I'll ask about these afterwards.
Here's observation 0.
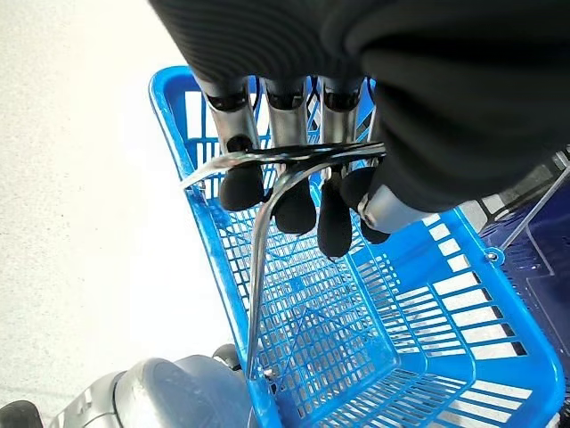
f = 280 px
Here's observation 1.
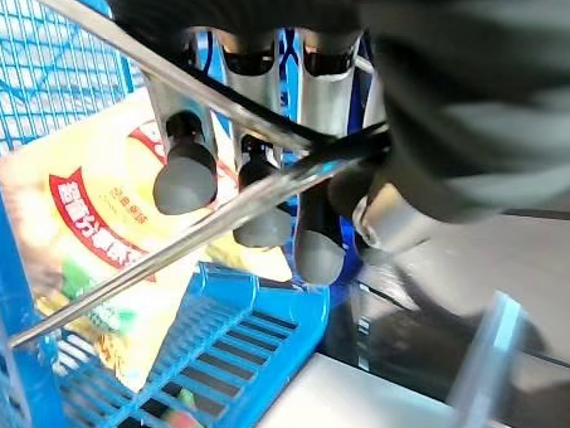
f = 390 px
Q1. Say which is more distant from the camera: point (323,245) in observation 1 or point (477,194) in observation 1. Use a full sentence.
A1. Between point (323,245) in observation 1 and point (477,194) in observation 1, the greater distance from the camera belongs to point (323,245) in observation 1.

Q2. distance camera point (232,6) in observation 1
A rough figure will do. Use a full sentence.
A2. Along the camera's viewing axis, point (232,6) in observation 1 is 8 cm out.

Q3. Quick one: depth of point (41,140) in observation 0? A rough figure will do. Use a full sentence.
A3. The estimated depth of point (41,140) in observation 0 from the camera is 66 cm.

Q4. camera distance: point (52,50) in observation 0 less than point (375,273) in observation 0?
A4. no

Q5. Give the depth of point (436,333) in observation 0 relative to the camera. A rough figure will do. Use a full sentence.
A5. The picture puts point (436,333) in observation 0 at a depth of 39 cm.

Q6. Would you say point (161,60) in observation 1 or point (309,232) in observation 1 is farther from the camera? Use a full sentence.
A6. Looking at point (161,60) in observation 1 and point (309,232) in observation 1, the one further back is point (309,232) in observation 1.

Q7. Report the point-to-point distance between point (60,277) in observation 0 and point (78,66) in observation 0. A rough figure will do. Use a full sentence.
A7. Taking depth into account, point (60,277) in observation 0 and point (78,66) in observation 0 are 57 cm apart.

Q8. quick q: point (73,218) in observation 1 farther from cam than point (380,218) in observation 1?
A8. yes

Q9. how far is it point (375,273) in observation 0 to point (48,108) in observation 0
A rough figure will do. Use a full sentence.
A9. Between point (375,273) in observation 0 and point (48,108) in observation 0, the distance is 86 cm.

